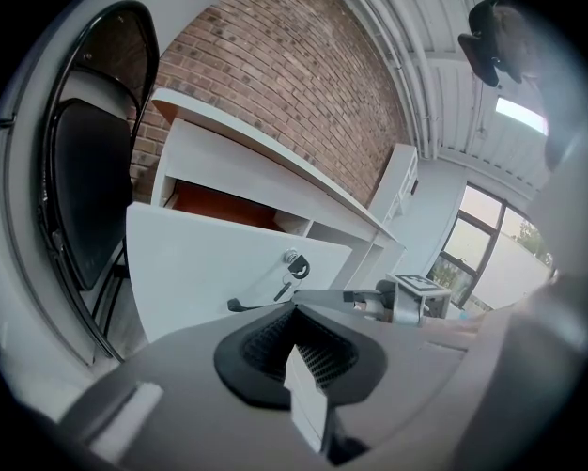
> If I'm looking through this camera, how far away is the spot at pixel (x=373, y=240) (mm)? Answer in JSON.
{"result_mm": 706}
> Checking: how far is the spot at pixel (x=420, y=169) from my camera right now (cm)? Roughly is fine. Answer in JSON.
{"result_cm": 216}
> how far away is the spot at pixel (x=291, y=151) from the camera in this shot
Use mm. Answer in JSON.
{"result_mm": 180}
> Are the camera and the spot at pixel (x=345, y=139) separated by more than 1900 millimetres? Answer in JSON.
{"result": false}
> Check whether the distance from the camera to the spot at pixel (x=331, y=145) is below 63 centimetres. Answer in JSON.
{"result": false}
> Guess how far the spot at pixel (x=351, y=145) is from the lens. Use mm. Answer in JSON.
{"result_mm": 1099}
